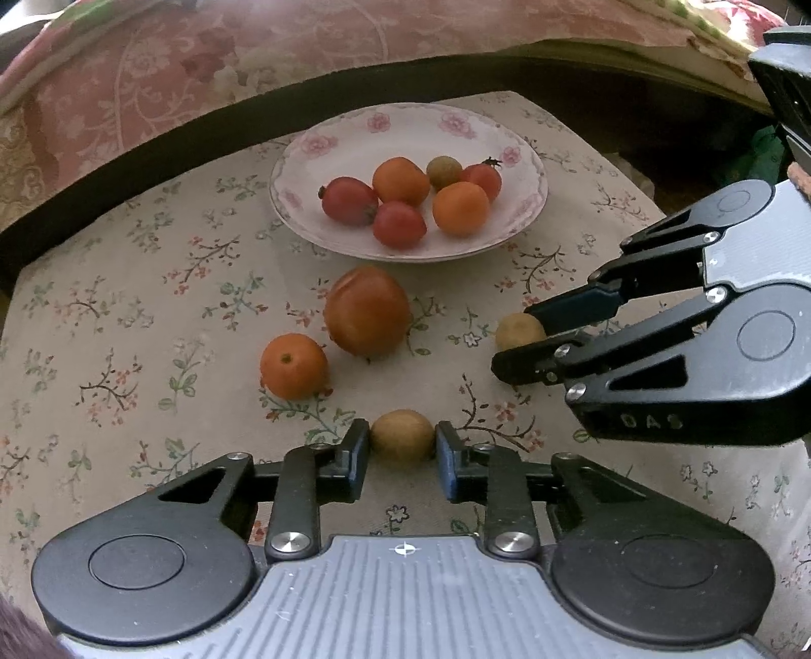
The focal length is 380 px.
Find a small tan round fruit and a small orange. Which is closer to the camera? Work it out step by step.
Small tan round fruit: at (402, 435), depth ≈ 14.7 cm
Small orange: at (294, 365), depth ≈ 16.7 cm
Comparison: 14.7 < 16.7
Closer to the camera: small tan round fruit
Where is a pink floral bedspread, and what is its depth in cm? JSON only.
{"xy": [203, 56], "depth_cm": 21.3}
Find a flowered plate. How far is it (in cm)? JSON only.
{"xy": [355, 132], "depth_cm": 27.3}
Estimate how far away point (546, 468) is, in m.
0.097
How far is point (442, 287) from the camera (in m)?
0.217
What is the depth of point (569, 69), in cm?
34.6
